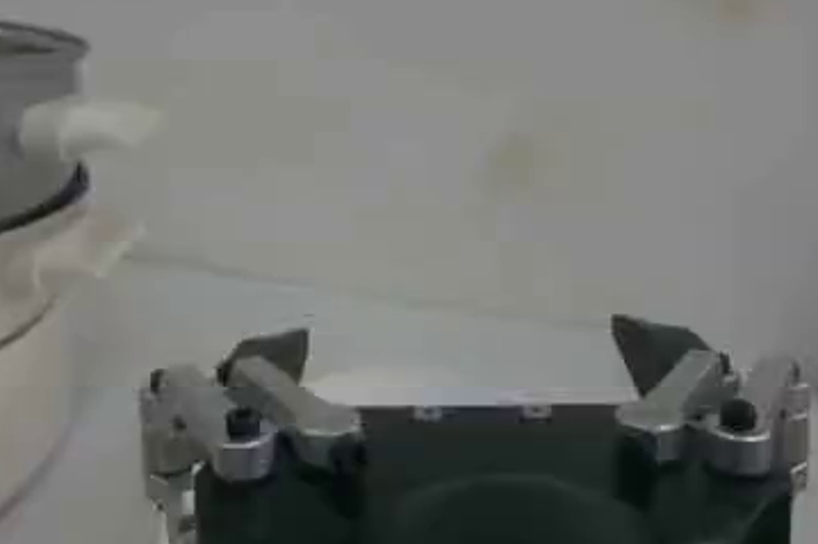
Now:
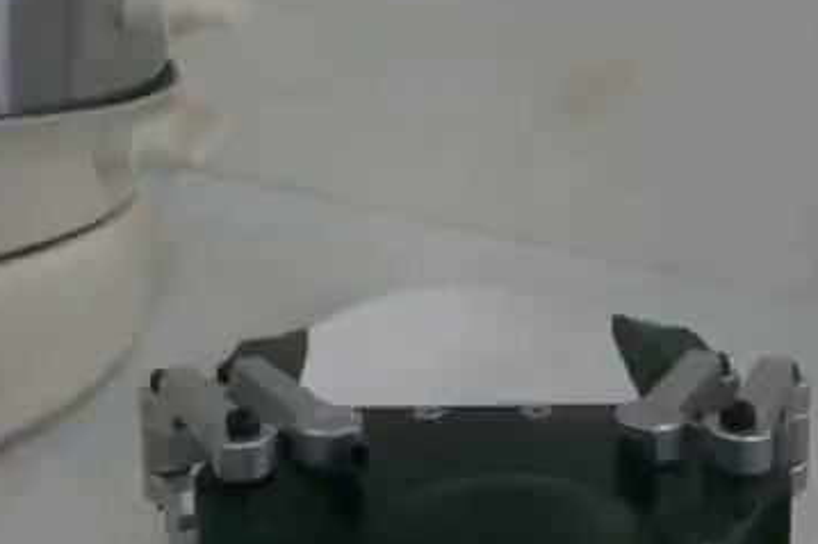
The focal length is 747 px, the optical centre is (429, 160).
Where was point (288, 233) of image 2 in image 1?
[225, 316]
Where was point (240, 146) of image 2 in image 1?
[179, 229]
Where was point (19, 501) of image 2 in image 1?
out of view
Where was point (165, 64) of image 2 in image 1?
[73, 174]
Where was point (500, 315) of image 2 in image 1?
[428, 391]
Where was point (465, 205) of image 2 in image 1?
[403, 276]
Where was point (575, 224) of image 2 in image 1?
[510, 288]
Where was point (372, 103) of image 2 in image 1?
[306, 181]
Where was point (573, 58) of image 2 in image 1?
[497, 129]
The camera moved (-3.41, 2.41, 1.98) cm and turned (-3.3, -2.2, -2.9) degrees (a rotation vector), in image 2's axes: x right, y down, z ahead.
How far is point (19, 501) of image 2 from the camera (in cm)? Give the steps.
Same point in image 1: out of view, so can't triangulate
Estimated depth: about 28.7 cm
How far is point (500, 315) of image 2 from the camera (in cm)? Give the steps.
Same point in image 1: (428, 391)
Lens distortion: small
Without the rotation = (428, 391) rotated by (3.3, 2.2, 2.9) degrees = (446, 345)
Shift in x = 446 - 500 = -54 px
Pixels from centre = 446 - 429 = 17 px
Depth = (focal length * move right - pixels from centre * move ahead) / shift = (747 * (-3.41) - 17 * 1.98) / (-54) = (-2547.27 - 33.66) / (-54) = -2580.93 / (-54) = 47.8 cm
